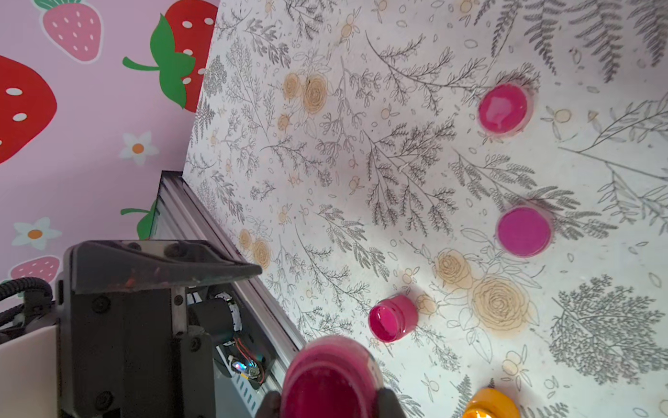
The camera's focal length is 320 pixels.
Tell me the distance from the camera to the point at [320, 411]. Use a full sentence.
From where the picture was taken, the point at [320, 411] is about 7.9cm away.
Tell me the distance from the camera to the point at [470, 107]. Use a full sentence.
From where the picture was taken, the point at [470, 107] is about 25.1cm away.
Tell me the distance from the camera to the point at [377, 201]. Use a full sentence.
From where the picture was taken, the point at [377, 201] is about 30.5cm away.
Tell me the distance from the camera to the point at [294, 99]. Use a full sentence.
From where the picture was taken, the point at [294, 99] is about 37.8cm away.
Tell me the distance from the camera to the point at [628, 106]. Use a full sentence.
From where the picture was taken, the point at [628, 106] is about 19.3cm away.
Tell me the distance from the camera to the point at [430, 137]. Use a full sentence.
From where the picture was taken, the point at [430, 137] is about 27.1cm away.
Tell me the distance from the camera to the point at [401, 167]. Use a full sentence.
The z-distance from the camera to the point at [401, 167] is 28.9cm.
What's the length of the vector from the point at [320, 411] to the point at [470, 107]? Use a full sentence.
The distance of the point at [320, 411] from the point at [470, 107] is about 23.5cm.
